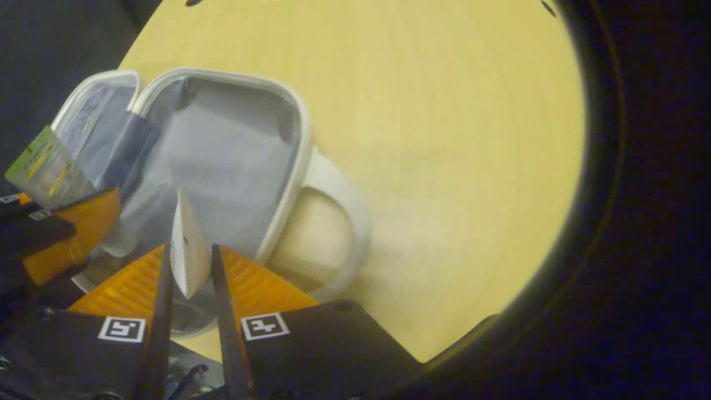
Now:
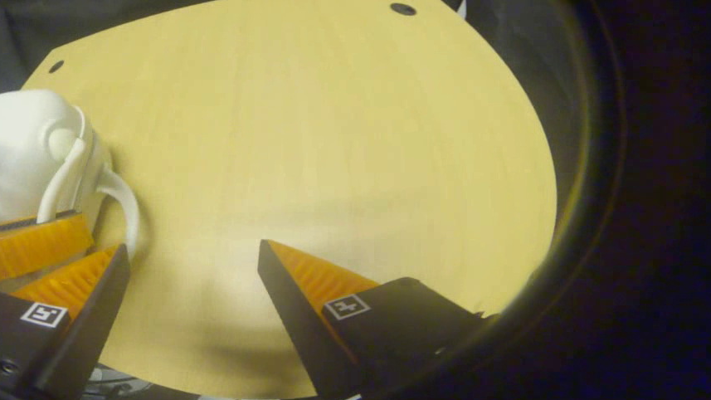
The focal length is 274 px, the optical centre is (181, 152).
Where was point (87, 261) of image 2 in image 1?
moved
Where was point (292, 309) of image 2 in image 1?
on the gripper
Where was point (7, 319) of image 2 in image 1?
on the gripper
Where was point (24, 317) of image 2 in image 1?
on the gripper
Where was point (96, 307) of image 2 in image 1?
on the gripper
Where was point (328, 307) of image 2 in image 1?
on the gripper
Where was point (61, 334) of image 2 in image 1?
on the gripper
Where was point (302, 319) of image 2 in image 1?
on the gripper
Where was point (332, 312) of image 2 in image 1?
on the gripper
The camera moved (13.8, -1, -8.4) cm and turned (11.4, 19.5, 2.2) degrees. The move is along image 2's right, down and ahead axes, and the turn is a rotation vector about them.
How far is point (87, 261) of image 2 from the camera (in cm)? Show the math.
In image 1: it moved, so can't triangulate
Estimated depth ≈ 11.9 cm
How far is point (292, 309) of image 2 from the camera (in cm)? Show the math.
In image 1: it moves with the camera, so can't triangulate
Estimated depth ≈ 8.9 cm
